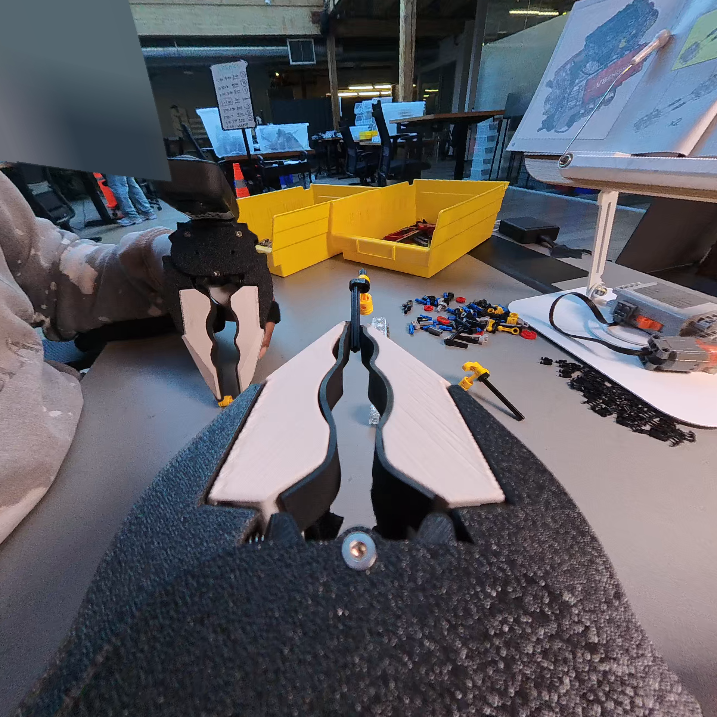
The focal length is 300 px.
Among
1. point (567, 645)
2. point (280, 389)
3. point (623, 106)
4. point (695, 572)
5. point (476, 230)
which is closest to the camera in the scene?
point (567, 645)

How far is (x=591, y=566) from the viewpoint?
2.11 inches

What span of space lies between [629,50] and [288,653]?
441 millimetres

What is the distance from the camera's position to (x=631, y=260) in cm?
178.1

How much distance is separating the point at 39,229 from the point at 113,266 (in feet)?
0.254

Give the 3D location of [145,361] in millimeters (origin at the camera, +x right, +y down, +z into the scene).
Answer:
(-245, 4, 346)

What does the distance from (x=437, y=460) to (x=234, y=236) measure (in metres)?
0.283

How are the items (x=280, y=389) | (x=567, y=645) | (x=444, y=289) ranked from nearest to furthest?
(x=567, y=645) → (x=280, y=389) → (x=444, y=289)

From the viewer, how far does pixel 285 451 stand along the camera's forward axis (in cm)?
7.4

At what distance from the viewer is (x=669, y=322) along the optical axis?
286mm

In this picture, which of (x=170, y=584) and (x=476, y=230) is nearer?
(x=170, y=584)

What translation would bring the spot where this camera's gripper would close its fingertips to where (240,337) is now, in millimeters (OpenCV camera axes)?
(-106, -5, 117)

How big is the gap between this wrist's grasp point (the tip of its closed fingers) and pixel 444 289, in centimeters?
34.1

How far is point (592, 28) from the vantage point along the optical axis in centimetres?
28.0

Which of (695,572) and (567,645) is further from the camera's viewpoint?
(695,572)

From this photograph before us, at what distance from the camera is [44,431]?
0.757 feet

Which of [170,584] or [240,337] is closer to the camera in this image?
[170,584]

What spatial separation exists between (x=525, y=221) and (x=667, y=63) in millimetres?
413

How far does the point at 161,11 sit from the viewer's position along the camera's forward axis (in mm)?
4895

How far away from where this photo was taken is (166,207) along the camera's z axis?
473.0 centimetres

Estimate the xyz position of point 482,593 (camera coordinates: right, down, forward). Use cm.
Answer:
(1.9, 3.7, 4.7)

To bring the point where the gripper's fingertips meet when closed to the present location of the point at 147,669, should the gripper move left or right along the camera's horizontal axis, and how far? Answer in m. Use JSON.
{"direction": "left", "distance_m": 0.028}

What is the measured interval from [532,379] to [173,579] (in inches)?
11.96

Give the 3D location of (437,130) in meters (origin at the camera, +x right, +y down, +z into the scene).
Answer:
(0.891, -2.560, 3.378)

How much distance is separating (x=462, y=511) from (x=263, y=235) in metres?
0.722

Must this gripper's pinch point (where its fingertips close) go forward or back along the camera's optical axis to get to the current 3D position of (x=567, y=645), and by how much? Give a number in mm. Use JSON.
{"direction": "back", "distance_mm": 111}

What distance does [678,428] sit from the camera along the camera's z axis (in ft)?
0.753
